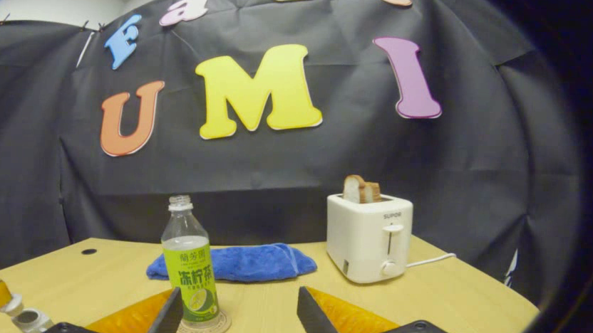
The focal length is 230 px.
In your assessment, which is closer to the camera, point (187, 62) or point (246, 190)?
point (246, 190)

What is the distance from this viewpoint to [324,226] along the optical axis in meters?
0.590

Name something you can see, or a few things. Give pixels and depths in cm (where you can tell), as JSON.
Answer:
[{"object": "folded blue towel", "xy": [239, 262], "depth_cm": 43.5}, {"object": "round coaster", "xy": [204, 329], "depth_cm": 21.1}, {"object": "white toaster", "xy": [369, 235], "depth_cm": 34.5}, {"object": "bench", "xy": [445, 299]}]

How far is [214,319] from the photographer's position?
0.742 ft

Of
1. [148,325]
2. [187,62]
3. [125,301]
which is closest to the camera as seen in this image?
[148,325]

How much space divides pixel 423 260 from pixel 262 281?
350 mm

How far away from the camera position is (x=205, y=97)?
63.4 cm

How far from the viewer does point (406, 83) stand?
1.890 feet

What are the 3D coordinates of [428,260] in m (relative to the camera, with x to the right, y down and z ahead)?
(0.302, 0.210, 0.397)

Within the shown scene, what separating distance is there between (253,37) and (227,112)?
335 millimetres

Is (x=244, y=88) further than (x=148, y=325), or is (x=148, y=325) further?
(x=244, y=88)

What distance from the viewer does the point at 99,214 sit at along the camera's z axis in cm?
63.5

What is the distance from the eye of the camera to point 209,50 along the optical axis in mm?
662

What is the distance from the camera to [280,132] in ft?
1.970

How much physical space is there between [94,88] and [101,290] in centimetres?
100.6

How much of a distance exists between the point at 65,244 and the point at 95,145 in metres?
0.566

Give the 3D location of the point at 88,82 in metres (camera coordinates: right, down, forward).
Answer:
(-0.963, -0.535, 0.707)

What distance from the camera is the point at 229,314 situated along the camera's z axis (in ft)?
0.855
